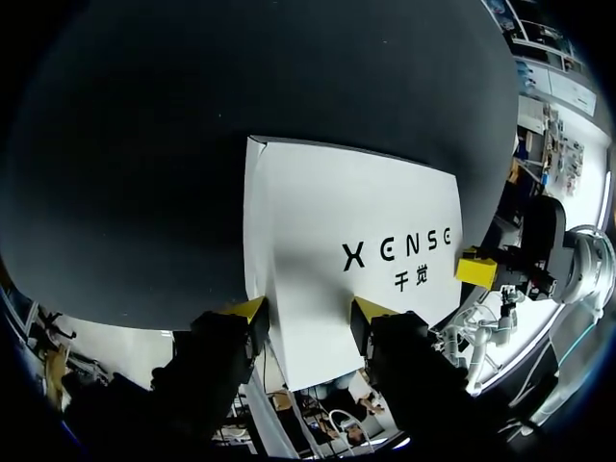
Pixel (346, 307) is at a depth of 4.3 inches.
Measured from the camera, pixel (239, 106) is 4.4 inches away.
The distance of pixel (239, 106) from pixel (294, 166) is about 2.6 inches.
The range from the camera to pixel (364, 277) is 4.5 inches.
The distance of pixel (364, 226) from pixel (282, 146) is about 2.4 inches.
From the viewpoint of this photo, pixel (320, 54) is 4.4 inches away.
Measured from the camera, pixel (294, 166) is 3.7 inches away.
